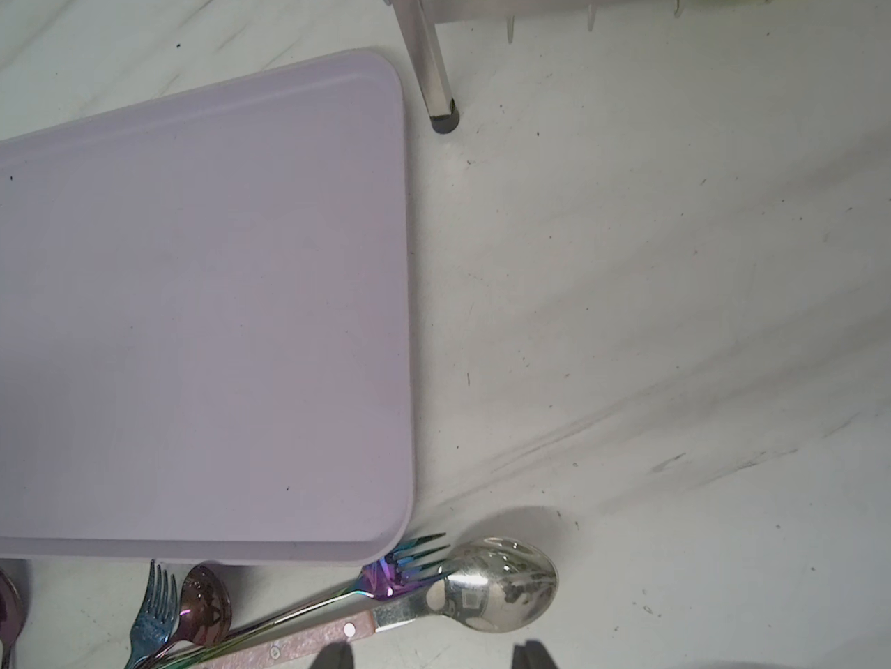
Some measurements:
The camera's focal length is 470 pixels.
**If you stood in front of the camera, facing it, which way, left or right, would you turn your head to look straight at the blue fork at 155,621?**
right

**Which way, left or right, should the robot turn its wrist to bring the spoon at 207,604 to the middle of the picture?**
left

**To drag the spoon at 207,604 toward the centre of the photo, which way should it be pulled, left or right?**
right

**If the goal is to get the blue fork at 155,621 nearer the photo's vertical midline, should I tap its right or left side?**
left

